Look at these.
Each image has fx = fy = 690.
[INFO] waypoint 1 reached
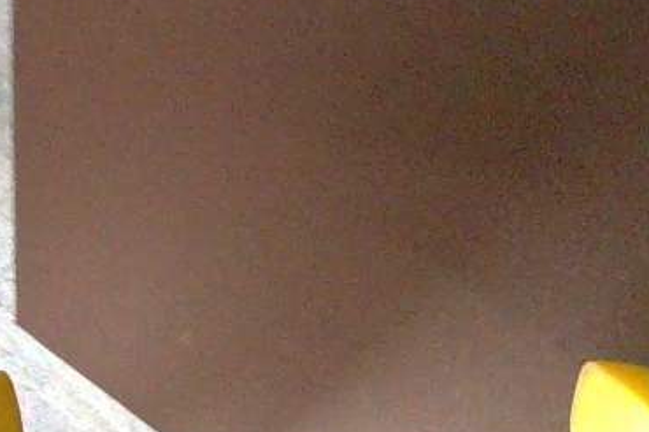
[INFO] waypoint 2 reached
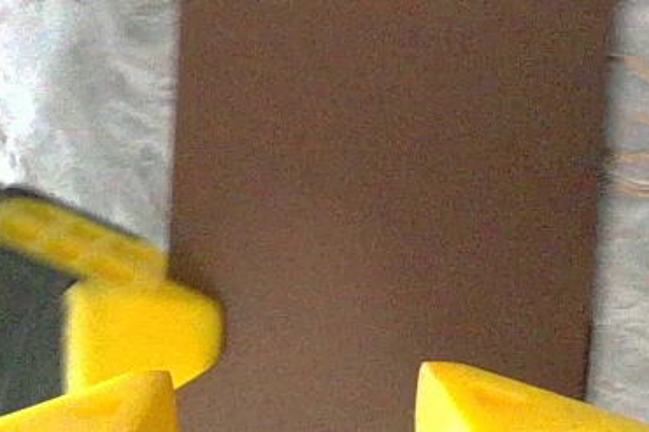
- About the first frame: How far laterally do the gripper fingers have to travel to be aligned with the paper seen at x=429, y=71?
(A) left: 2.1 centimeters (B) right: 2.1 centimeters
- (B) right: 2.1 centimeters
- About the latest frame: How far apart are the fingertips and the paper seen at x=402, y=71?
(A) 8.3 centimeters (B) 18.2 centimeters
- (A) 8.3 centimeters
